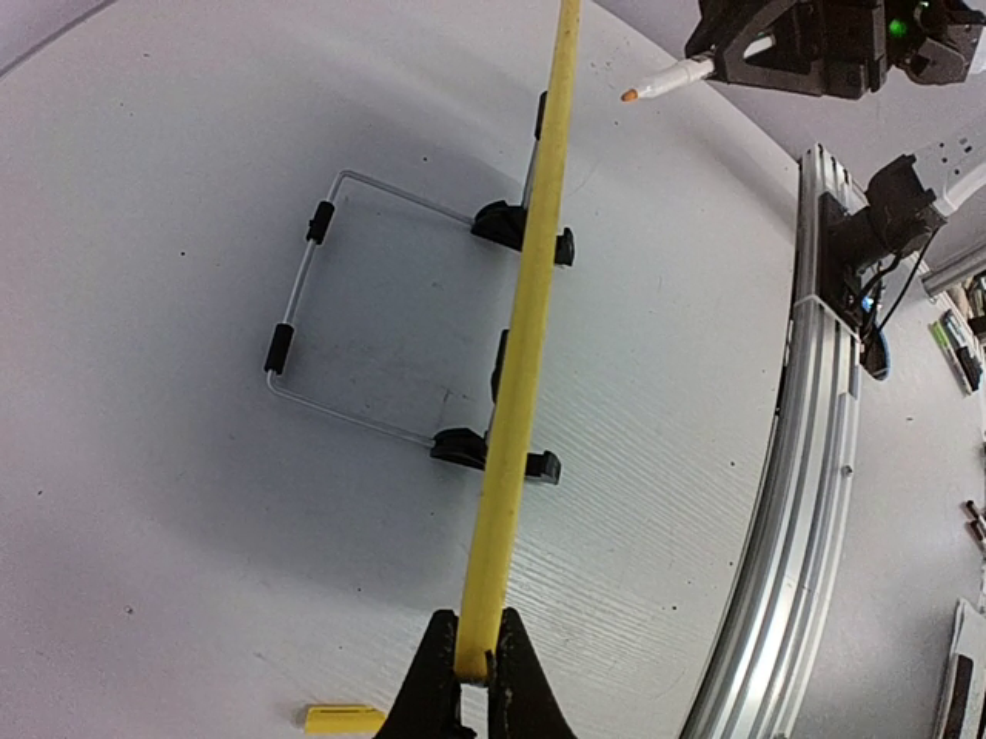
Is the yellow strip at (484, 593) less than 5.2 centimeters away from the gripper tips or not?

Yes.

